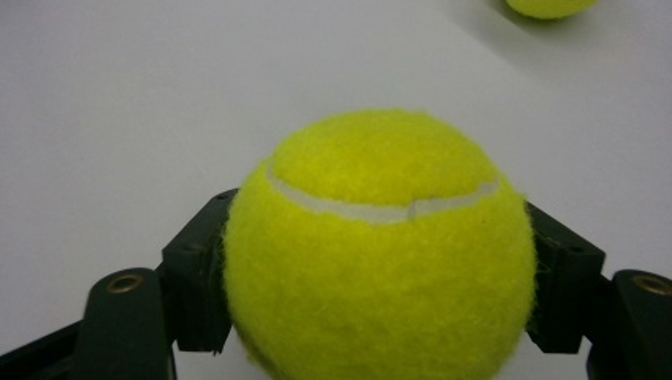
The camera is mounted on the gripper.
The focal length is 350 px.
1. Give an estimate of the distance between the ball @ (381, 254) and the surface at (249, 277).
1.0in.
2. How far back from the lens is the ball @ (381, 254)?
2.1in.
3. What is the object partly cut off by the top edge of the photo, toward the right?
It is a yellow-green tennis ball.
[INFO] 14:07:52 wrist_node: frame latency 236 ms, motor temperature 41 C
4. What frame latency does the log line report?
The log line reports a frame latency of 236 ms.
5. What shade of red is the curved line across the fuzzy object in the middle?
It's whitish, not red.
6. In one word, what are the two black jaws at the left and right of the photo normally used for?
Gripping
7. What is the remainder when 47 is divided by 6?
The remainder is 5, because 6 times 7 is 42 and 47 minus 42 is 5.
